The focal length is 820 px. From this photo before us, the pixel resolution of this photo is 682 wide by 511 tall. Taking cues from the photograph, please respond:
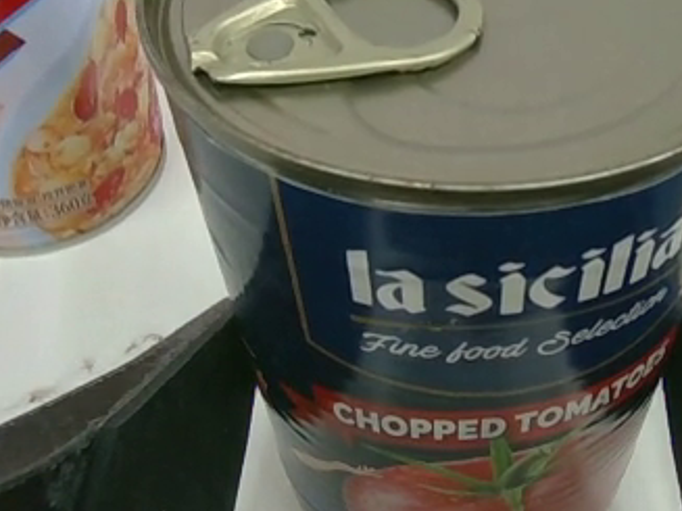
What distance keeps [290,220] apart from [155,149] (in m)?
0.145

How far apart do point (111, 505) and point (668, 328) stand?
7.0 centimetres

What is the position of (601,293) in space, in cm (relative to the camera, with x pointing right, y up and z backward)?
(2.8, -0.4, -8.4)

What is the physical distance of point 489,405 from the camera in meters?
0.098

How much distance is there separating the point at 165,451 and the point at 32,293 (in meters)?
0.108

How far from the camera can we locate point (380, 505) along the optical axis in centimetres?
12.6

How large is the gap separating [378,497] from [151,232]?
11.1 cm

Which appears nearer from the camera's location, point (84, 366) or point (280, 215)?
point (280, 215)

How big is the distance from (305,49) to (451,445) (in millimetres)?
53

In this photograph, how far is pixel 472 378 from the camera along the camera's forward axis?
0.093m

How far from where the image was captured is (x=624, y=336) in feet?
0.305

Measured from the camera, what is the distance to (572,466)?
4.54 inches

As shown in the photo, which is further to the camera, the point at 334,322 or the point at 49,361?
the point at 49,361

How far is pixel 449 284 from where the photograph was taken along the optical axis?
0.081 metres

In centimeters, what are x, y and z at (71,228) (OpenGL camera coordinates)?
(-6.3, 0.7, -20.6)

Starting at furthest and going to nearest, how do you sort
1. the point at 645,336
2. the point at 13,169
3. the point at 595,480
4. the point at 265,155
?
the point at 13,169 → the point at 595,480 → the point at 645,336 → the point at 265,155

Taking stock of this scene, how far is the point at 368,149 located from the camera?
0.077m

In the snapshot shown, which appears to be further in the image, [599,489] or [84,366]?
[84,366]

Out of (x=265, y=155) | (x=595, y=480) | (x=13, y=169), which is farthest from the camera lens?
(x=13, y=169)

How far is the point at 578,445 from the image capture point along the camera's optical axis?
0.111 metres

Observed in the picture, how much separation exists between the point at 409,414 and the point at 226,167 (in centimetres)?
3.9

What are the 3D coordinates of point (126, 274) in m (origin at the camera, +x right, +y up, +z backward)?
(-0.050, -0.004, -0.204)

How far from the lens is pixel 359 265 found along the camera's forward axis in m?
0.082
